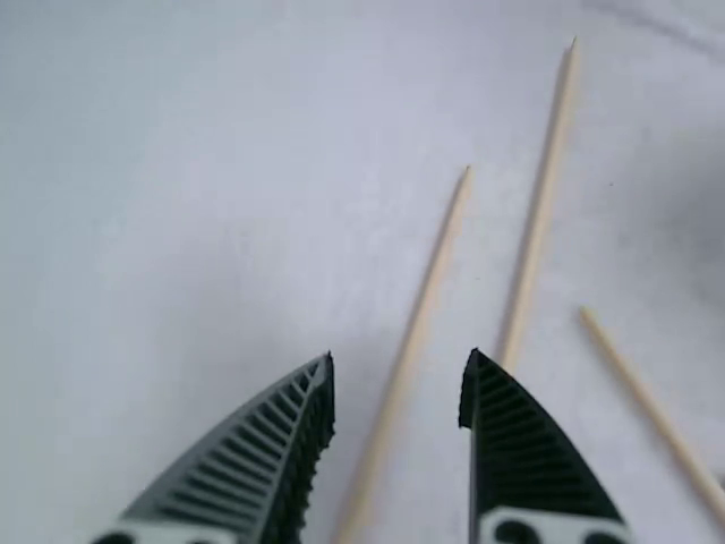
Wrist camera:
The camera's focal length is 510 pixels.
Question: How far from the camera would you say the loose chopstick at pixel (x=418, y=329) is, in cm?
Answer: 19.8 centimeters.

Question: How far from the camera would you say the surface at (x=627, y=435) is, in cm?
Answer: 16.3 centimeters.

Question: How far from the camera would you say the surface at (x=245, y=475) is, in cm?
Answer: 8.6 centimeters.

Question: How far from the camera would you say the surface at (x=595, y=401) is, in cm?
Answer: 17.0 centimeters.

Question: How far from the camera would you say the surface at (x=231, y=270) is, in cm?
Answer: 23.5 centimeters.

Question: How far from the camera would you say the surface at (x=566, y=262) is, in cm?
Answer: 19.5 centimeters.

